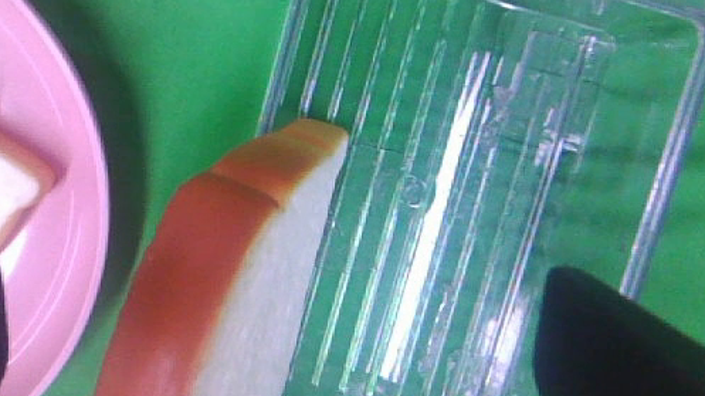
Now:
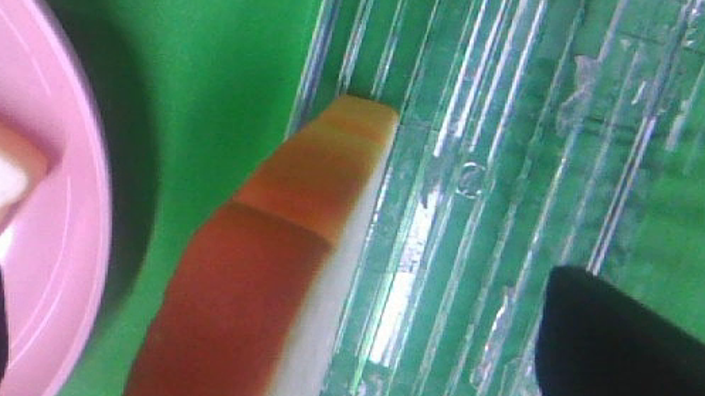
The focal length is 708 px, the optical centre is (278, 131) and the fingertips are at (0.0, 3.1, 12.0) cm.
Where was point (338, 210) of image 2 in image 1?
[287, 183]
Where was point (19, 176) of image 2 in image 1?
[31, 184]
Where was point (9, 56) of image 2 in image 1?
[25, 85]
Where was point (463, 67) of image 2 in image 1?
[402, 96]
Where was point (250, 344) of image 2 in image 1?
[215, 262]
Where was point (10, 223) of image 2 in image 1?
[23, 227]
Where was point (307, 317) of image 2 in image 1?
[262, 254]
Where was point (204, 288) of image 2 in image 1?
[183, 227]
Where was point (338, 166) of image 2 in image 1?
[289, 157]
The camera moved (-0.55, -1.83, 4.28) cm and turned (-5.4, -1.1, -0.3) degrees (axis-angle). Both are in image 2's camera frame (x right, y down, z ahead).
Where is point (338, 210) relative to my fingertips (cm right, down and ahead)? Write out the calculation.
Match in image 1: (287, 183)
Lens distortion: small
Without the rotation = (287, 183) rotated by (5.4, 1.1, 0.3) degrees = (300, 116)
Shift in y = 116 − 210 = -94 px
Pixels from centre = 116 − 131 = -15 px
Depth = (focal length × move down − pixels from centre × move ahead) ÷ shift = (708 × (-1.83) − (-15) × 4.28) ÷ (-94) = (-1295.64 − (-64.2)) ÷ (-94) = -1231.44 ÷ (-94) = 13.1 cm
Right of the camera = (x − centre x) × depth ÷ focal length = (338 − 278) × 13.1 ÷ 708 = 1.1 cm
Down from the camera = (y − centre y) × depth ÷ focal length = (210 − 131) × 13.1 ÷ 708 = 1.5 cm
Offset = (right, down, depth) − fingertips = (1.1, 1.5, 13.1) − (0.0, 3.1, 12.0) = (1.1, -1.6, 1.1) cm
If I closed now, would that point be between the fingertips? no
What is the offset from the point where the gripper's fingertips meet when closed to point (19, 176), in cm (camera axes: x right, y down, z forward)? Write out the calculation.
Match in image 1: (31, 184)
Lens distortion: small
Without the rotation = (31, 184) rotated by (5.4, 1.1, 0.3) degrees = (47, 116)
Shift in y = 116 − 176 = -60 px
Pixels from centre = 116 − 131 = -15 px
Depth = (focal length × move down − pixels from centre × move ahead) ÷ shift = (708 × (-1.83) − (-15) × 4.28) ÷ (-60) = (-1295.64 − (-64.2)) ÷ (-60) = -1231.44 ÷ (-60) = 20.5 cm
Right of the camera = (x − centre x) × depth ÷ focal length = (19 − 278) × 20.5 ÷ 708 = -7.5 cm
Down from the camera = (y − centre y) × depth ÷ focal length = (176 − 131) × 20.5 ÷ 708 = 1.3 cm
Offset = (right, down, depth) − fingertips = (-7.5, 1.3, 20.5) − (0.0, 3.1, 12.0) = (-7.5, -1.8, 8.5) cm
If I closed now, would that point be between the fingertips? no
